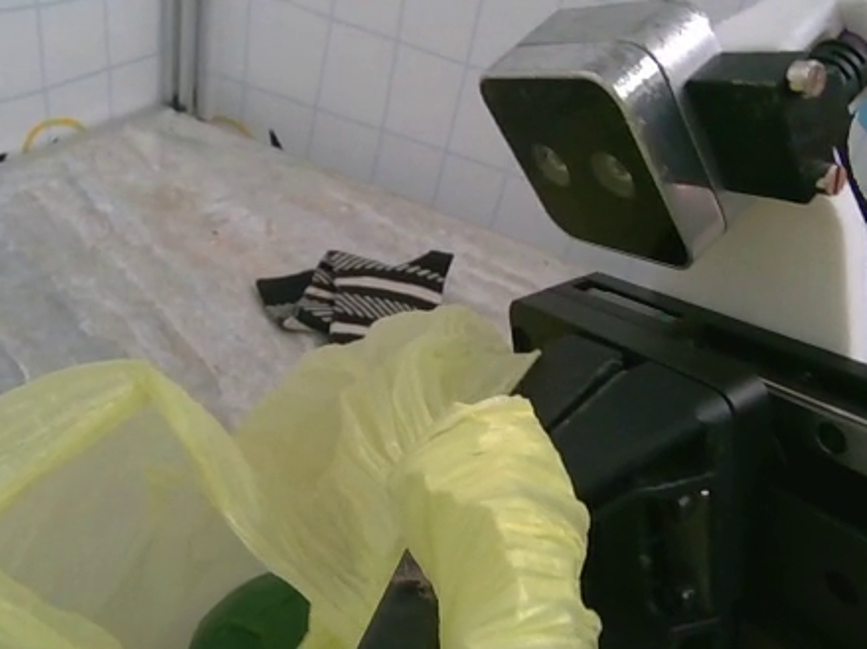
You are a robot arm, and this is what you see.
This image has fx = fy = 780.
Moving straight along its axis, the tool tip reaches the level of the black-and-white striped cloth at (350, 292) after 408 mm.
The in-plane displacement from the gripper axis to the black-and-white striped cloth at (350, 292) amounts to 63 mm to the left and 161 mm down.
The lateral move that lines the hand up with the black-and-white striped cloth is 63 mm to the left.
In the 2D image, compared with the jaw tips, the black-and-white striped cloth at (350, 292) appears higher.
